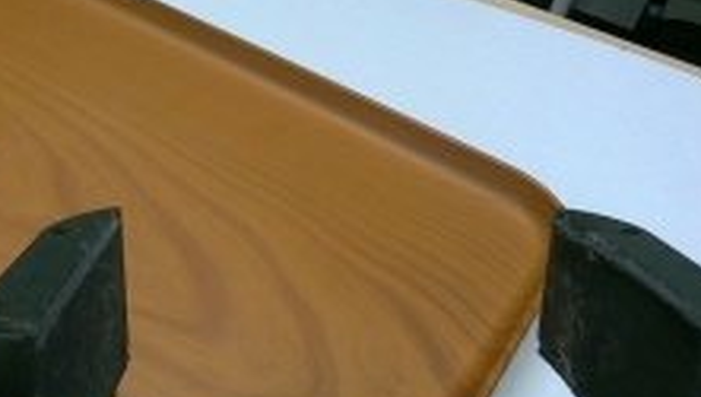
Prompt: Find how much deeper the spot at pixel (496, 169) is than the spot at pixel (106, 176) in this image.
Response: Approximately 4.5 centimetres.

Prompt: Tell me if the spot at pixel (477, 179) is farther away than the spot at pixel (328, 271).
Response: Yes.

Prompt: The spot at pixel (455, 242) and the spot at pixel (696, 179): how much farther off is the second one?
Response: Approximately 8.0 centimetres.

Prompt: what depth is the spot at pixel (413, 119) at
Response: Approximately 30.6 centimetres.

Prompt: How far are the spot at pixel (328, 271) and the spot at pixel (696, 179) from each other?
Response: Approximately 20.2 centimetres.

